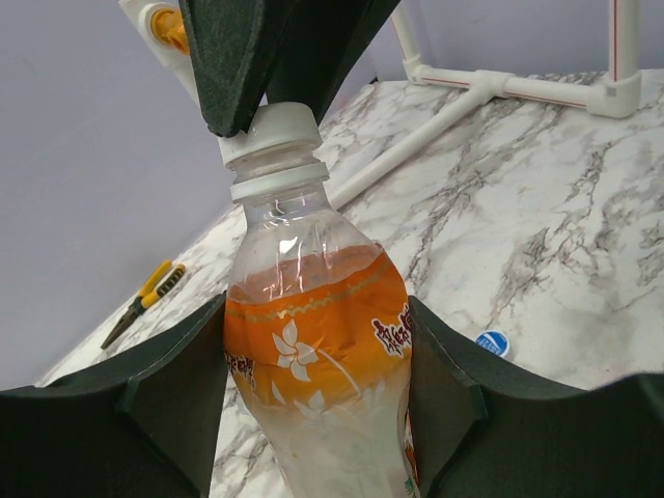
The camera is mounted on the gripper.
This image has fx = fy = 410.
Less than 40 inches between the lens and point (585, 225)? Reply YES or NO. YES
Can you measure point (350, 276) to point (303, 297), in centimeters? 1.5 centimeters
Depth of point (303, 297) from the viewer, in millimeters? 108 millimeters
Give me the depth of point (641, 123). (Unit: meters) 0.449 meters
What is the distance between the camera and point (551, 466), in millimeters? 51 millimeters
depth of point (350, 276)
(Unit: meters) 0.115 meters
